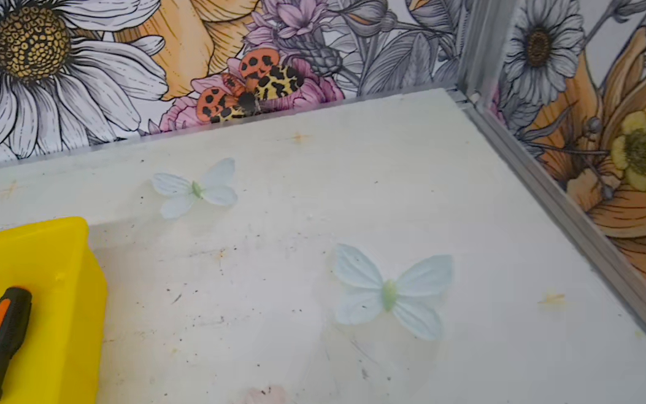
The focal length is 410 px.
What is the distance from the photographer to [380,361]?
0.322 metres

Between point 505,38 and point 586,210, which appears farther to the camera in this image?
point 505,38

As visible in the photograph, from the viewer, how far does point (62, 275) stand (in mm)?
345

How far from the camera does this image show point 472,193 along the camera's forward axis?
0.457 meters

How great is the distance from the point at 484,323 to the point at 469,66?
0.387 meters

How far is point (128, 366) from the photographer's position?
30.8cm

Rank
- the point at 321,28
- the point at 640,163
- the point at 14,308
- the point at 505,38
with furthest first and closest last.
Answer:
the point at 505,38 → the point at 321,28 → the point at 640,163 → the point at 14,308

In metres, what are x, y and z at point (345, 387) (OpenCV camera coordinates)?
(0.015, 0.130, 0.307)

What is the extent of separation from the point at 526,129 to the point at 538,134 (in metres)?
0.021

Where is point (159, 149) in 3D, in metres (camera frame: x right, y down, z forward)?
(-0.218, -0.064, 0.519)

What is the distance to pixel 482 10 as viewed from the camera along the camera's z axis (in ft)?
1.912

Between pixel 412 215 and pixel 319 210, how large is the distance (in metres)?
0.091

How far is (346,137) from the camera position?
528 millimetres

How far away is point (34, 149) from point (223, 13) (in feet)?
1.085

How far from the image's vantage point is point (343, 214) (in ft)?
1.427

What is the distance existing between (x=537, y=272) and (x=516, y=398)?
11.5 centimetres

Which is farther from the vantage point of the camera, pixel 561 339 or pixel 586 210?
pixel 586 210

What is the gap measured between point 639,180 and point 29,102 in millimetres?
686

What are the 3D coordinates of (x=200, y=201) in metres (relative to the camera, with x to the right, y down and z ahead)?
(-0.140, 0.001, 0.448)

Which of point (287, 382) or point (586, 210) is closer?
point (287, 382)

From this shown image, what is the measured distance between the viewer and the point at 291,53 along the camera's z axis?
0.563 meters

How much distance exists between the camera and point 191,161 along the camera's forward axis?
19.62 inches

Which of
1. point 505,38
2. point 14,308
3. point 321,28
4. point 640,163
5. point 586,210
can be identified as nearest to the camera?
point 14,308
